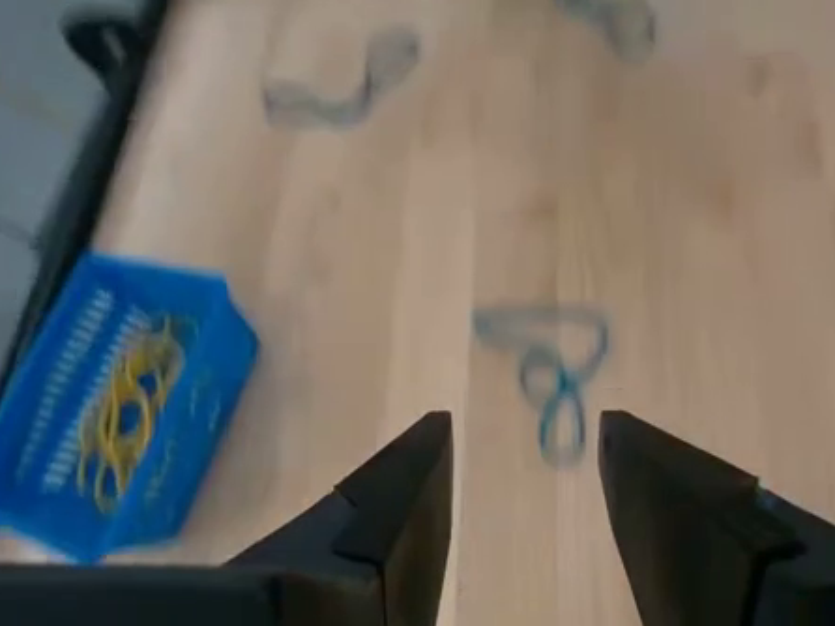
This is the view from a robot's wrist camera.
Query: Sideways move to line up with the blue basket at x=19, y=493, please. [cm] Number only. Count right as positive.
Result: -26.3
Query: Wrist camera view: which way, up or down, to aim the gripper at the blue basket?
Result: down
Query: How far ahead of your fingertips is the blue basket, counting only the way the gripper faces, in cm? Number only.
Result: 18.9
